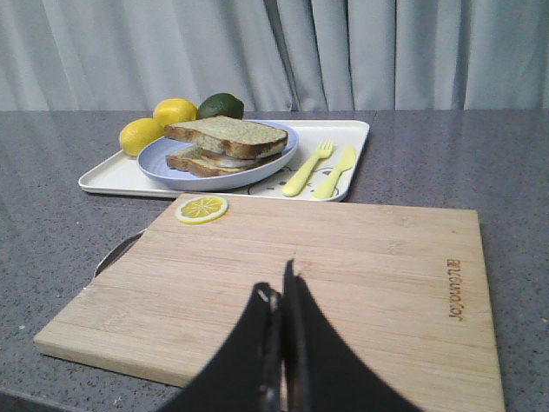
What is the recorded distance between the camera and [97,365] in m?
0.322

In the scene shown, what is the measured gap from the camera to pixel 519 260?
0.377m

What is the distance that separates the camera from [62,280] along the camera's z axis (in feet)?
1.399

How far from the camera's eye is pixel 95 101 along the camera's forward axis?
96.0 cm

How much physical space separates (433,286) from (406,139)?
1.157 ft

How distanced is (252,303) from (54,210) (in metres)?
0.541

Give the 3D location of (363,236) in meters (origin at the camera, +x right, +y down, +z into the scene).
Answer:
(0.083, 0.029, 0.402)

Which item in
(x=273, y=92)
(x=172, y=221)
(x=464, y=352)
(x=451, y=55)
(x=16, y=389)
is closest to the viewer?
(x=464, y=352)

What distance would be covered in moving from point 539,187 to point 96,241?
49.7cm

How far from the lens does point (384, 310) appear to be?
318 millimetres

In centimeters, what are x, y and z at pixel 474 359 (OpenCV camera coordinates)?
(12.6, 9.6, 27.4)

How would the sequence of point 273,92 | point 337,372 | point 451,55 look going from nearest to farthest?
1. point 337,372
2. point 451,55
3. point 273,92

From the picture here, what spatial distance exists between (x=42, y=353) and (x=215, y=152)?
307mm

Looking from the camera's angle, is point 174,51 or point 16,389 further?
point 174,51

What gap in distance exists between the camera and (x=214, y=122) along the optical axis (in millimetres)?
600

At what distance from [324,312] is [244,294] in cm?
6.9

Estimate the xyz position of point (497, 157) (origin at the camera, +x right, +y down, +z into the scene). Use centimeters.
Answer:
(28.8, -6.2, 55.7)

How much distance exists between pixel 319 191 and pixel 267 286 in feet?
1.334

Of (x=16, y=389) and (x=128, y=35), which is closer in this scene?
(x=16, y=389)

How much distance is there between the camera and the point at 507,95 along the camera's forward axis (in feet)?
2.284

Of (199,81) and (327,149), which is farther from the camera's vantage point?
(199,81)

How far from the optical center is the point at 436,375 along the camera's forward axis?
0.268m

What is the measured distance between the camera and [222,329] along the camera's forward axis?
1.054 feet
